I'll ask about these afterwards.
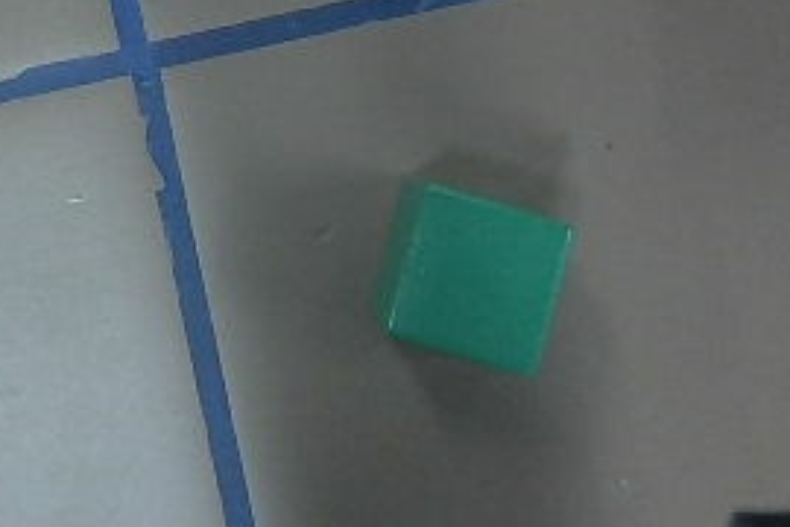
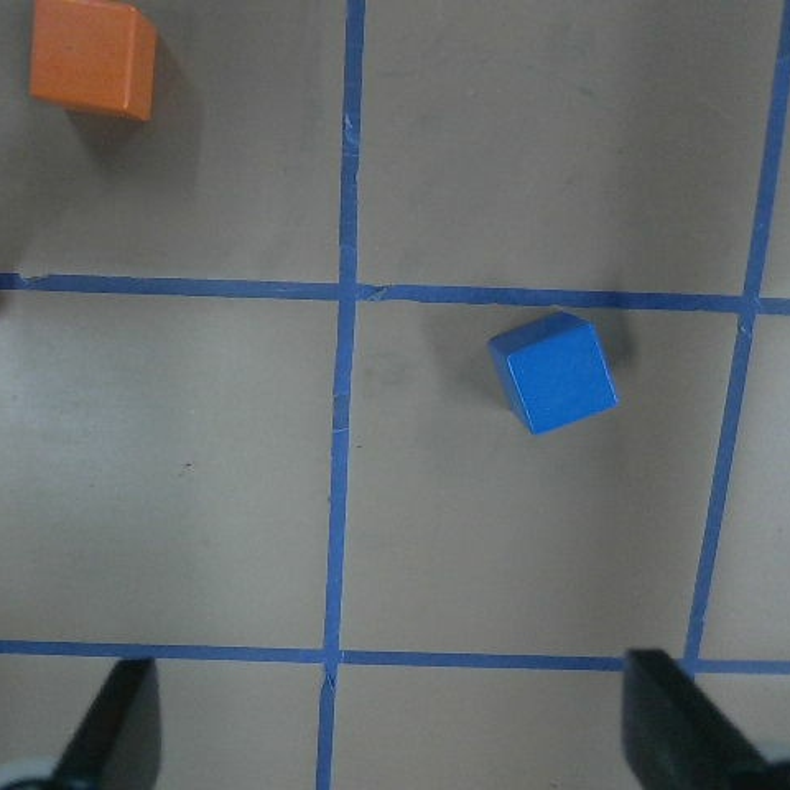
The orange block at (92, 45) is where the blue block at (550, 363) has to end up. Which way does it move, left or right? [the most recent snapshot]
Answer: left
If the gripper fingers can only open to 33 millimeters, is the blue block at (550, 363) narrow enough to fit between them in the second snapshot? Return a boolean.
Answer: false
